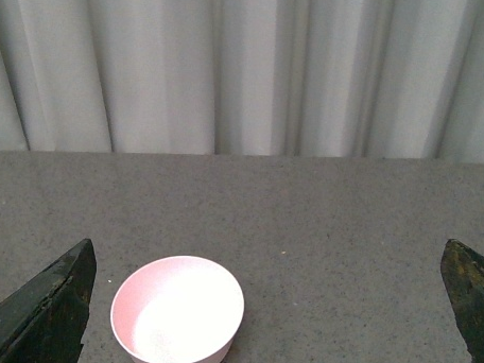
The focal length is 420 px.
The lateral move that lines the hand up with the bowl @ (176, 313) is 5.7 cm to the left.
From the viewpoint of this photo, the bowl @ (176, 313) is 42.0 cm away.
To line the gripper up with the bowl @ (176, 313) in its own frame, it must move 27.7 cm down.
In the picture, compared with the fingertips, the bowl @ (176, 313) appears lower.
